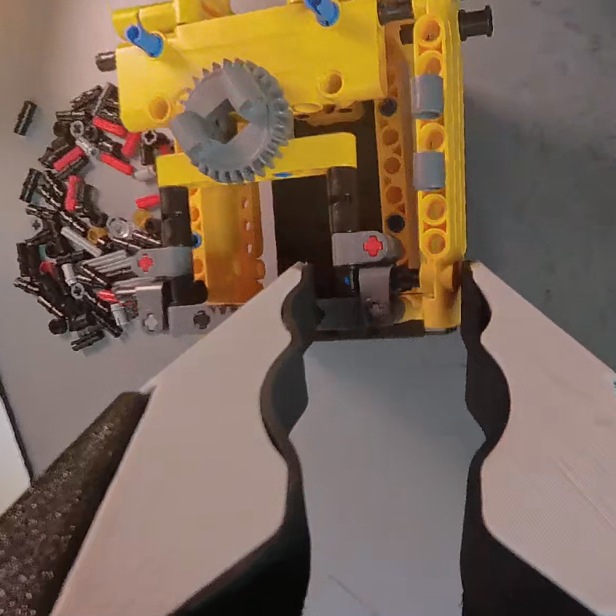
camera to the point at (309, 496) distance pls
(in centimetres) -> 25.6
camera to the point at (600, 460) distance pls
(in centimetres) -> 7.6
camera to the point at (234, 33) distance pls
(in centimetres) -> 15.5
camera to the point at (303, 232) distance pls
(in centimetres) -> 16.7
